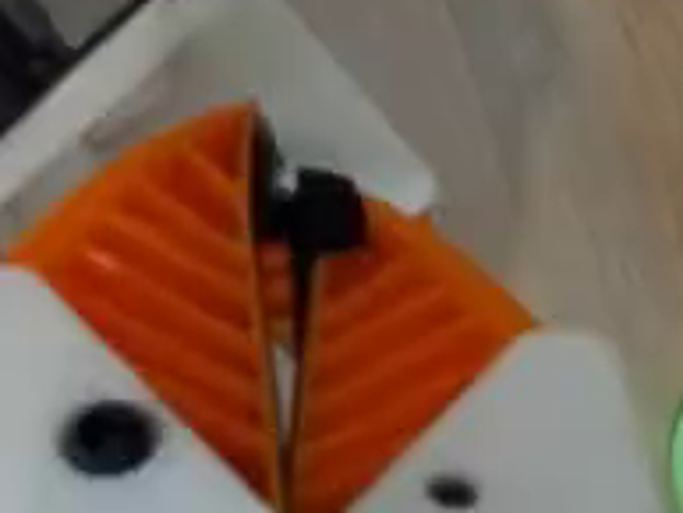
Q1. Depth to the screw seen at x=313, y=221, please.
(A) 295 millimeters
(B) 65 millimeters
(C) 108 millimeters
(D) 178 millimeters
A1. (D)

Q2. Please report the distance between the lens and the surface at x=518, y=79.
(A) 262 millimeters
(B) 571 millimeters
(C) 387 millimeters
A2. (C)

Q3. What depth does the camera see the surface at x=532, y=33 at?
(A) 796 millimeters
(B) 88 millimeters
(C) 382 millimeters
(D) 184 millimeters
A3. (C)

